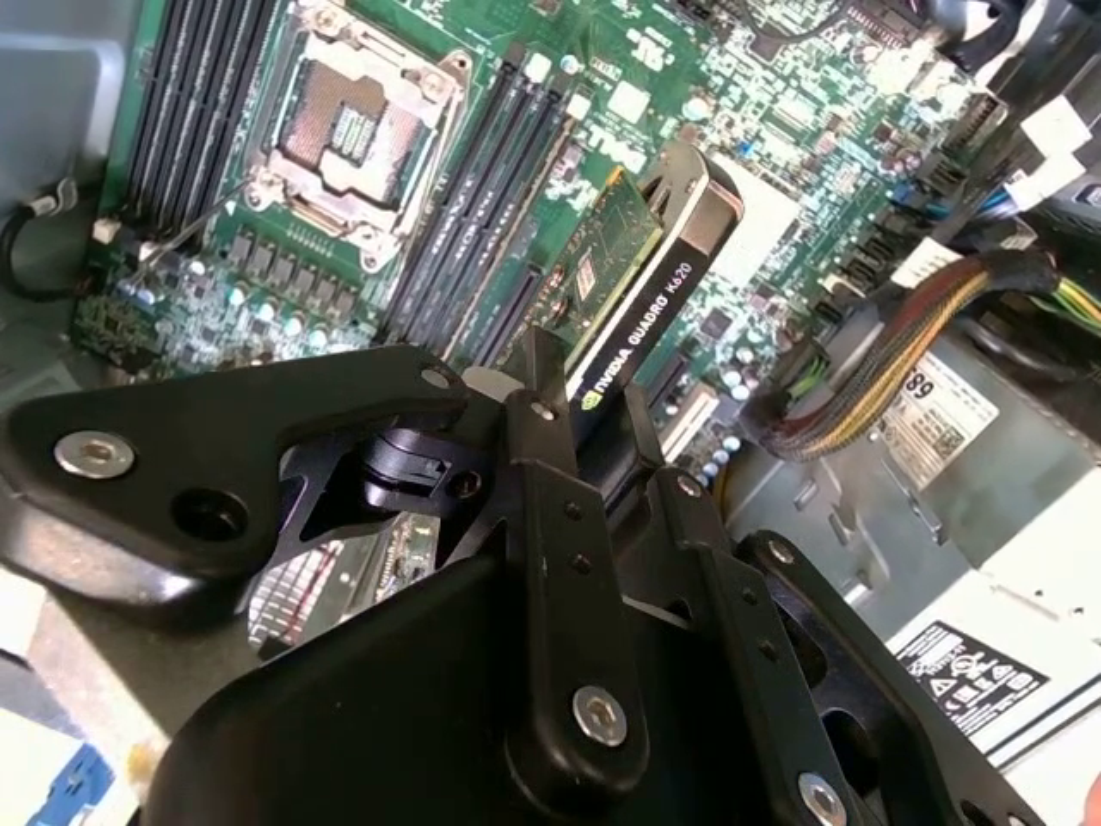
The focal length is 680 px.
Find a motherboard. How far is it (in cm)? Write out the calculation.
Position in the image: (353, 172)
Edges: (117, 126), (879, 250)
Size in the image = √((879 - 117)² + (250 - 126)²) = 772 px
Physical size ≈ 33.4 cm
Depth = focal length · physical size / size in the image = 680 · 33.4 / 772 = 29.4 cm
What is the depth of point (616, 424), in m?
0.14
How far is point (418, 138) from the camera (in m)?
0.28
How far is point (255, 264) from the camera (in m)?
0.31
